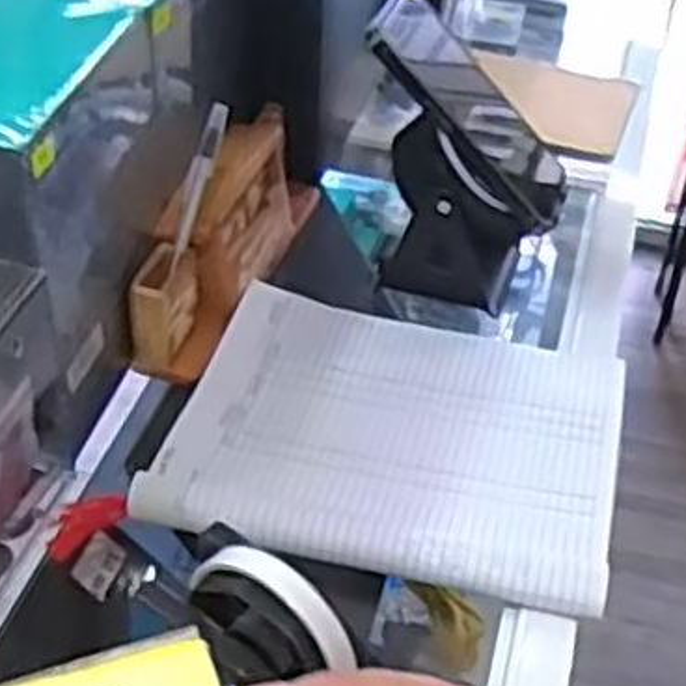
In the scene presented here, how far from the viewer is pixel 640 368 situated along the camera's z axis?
2226mm

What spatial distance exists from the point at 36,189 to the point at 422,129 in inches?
10.84

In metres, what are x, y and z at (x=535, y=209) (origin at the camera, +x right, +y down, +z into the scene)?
(0.121, -0.082, 0.722)

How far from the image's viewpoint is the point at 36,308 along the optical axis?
544mm

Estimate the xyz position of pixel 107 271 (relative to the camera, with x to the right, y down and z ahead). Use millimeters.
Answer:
(-135, -40, 674)

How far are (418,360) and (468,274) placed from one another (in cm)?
7.8

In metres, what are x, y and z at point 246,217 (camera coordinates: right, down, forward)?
(-0.061, -0.080, 0.754)

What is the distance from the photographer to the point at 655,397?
2156 millimetres

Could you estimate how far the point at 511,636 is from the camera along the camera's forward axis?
566 millimetres

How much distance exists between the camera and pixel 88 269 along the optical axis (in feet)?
2.173

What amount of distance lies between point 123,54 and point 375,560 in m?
0.299

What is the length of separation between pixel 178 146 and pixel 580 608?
36.6 centimetres

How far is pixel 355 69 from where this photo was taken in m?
0.899

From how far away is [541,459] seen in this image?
63.6 centimetres

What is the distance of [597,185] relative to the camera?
2.990 feet

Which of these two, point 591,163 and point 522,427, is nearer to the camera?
point 522,427

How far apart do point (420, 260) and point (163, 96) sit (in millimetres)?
190

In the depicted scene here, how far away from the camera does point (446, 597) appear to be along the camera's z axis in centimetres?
84.9

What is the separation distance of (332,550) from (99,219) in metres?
0.233
